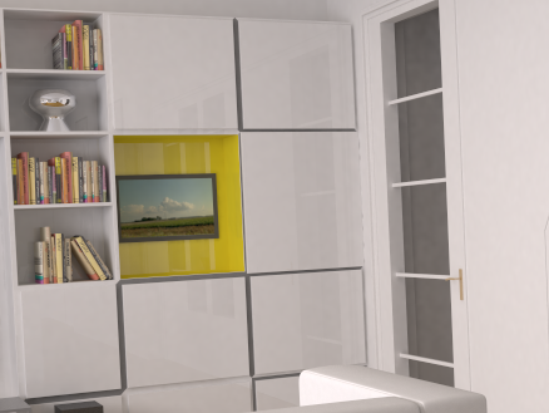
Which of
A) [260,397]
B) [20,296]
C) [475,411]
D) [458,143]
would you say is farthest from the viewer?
[260,397]

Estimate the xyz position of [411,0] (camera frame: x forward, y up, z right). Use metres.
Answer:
(6.00, 1.11, 0.74)

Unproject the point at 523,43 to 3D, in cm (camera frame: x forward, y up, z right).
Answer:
(502, 74, 113)

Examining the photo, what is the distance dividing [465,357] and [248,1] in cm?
267

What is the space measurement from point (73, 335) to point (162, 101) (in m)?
1.38

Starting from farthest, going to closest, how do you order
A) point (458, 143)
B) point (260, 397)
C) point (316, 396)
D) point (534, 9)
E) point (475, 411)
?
point (260, 397)
point (458, 143)
point (534, 9)
point (316, 396)
point (475, 411)

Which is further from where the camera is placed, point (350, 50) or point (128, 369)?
point (350, 50)

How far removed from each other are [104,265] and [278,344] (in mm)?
1099

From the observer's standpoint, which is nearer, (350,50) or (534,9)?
(534,9)

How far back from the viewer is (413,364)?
656cm

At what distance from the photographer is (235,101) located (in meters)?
6.46

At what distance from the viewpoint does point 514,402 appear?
5.17 meters

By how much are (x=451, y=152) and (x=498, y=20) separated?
0.76m

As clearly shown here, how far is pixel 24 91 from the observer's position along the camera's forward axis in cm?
635

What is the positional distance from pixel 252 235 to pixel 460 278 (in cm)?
140

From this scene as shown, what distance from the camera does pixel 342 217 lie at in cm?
667

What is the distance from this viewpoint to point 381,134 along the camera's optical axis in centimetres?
641

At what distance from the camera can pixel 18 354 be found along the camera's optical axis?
19.7 ft

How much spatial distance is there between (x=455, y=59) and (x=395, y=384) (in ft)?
10.0

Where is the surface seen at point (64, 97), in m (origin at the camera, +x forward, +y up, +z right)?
(6.17, 0.58, -1.12)

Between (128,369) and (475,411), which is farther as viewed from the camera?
(128,369)

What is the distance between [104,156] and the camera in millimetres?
6351

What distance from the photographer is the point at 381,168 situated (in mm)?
6423
